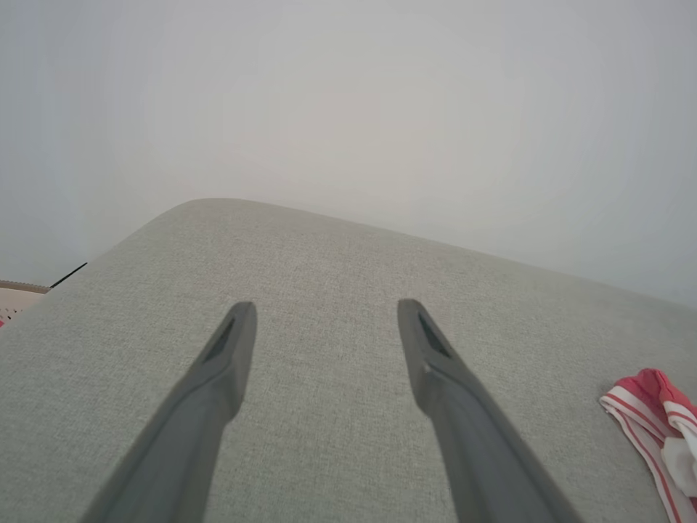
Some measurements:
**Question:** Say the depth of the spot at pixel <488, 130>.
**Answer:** 59.0 centimeters

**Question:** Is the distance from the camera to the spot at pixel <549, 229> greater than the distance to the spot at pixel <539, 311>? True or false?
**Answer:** true

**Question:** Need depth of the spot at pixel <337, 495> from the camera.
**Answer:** 20.9 centimeters

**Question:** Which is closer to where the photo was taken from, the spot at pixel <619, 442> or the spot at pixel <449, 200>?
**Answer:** the spot at pixel <619, 442>

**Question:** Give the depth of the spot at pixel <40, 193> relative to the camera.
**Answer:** 74.7 centimeters

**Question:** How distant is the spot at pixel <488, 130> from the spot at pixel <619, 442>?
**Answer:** 47.8 centimeters

